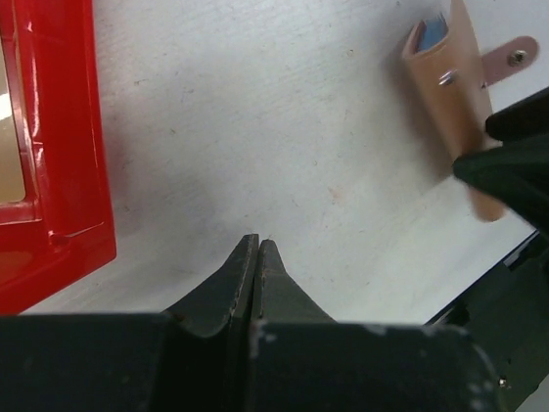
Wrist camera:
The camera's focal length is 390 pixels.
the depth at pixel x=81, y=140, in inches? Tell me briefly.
Relative to the camera, pixel x=81, y=140 sits at a depth of 4.9 inches.
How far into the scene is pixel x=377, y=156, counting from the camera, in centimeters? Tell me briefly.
Looking through the camera, pixel x=377, y=156 is about 22.8 centimeters away.
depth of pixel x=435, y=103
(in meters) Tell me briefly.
Pixel x=435, y=103 is at a depth of 0.184 meters.
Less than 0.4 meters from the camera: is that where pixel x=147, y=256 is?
Yes
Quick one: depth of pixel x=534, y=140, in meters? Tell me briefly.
The distance between the lens and pixel x=534, y=140 is 0.151 meters.
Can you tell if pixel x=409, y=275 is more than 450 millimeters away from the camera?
No
